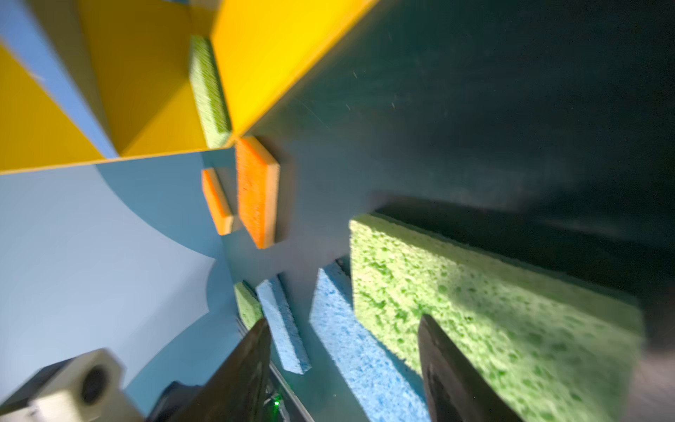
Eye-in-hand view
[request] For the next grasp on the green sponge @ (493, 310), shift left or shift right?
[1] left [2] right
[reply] 2
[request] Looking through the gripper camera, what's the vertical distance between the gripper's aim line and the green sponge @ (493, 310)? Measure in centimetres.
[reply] up 0.8 cm
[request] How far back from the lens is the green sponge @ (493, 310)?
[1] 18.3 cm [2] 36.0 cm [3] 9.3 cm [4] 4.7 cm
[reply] 3
